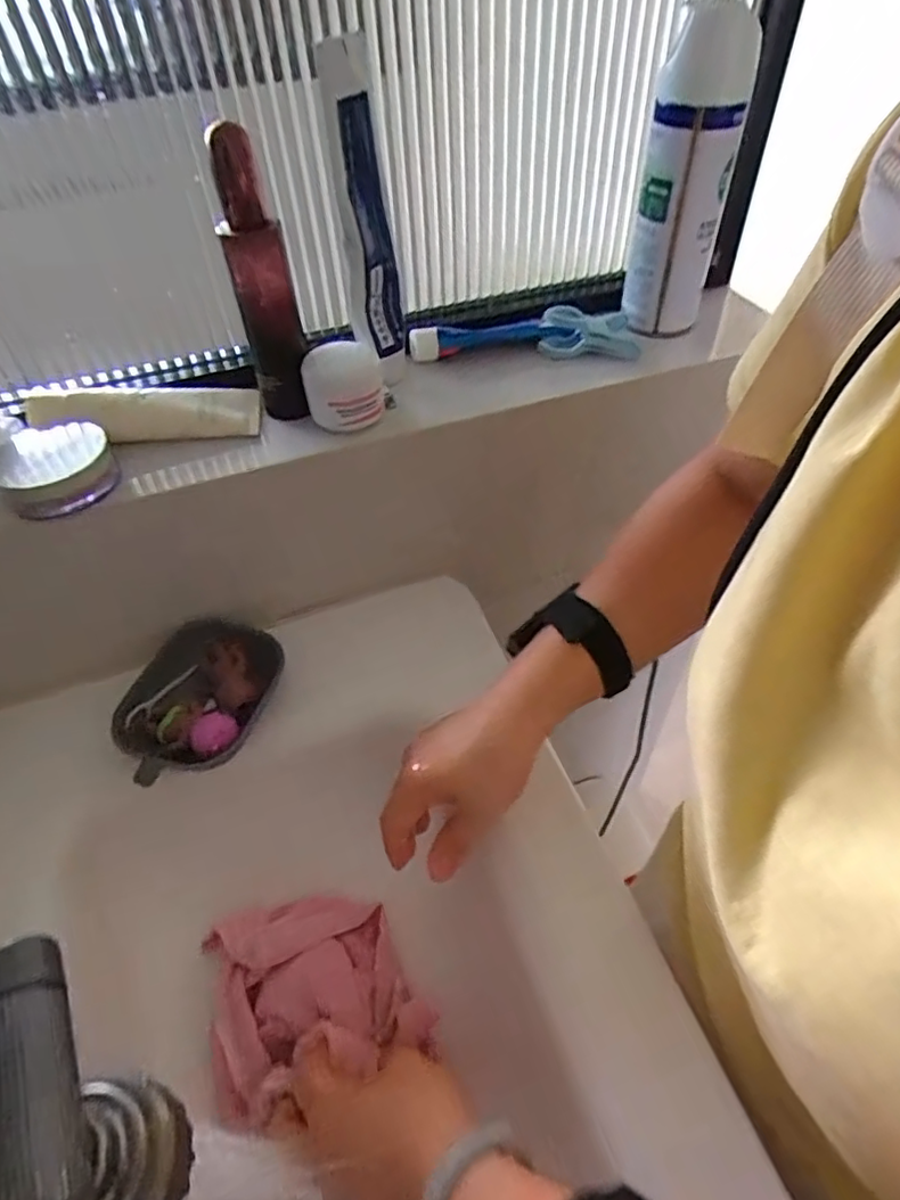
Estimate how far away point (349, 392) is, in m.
0.47
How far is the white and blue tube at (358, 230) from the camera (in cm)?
47.0
